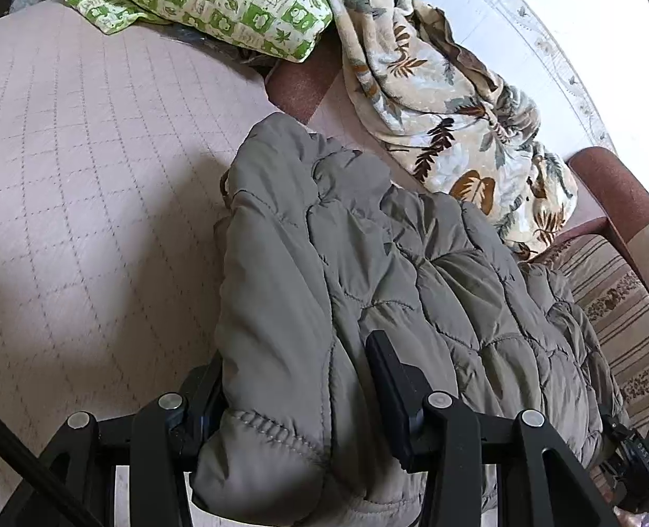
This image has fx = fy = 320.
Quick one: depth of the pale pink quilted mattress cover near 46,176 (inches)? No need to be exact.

7 in

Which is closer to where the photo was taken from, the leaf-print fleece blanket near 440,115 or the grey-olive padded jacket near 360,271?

the grey-olive padded jacket

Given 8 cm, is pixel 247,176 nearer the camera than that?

no

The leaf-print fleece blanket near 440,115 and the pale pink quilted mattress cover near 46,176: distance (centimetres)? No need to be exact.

63 cm

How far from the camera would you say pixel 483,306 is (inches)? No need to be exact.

7 in

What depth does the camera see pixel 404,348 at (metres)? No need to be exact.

0.13 m

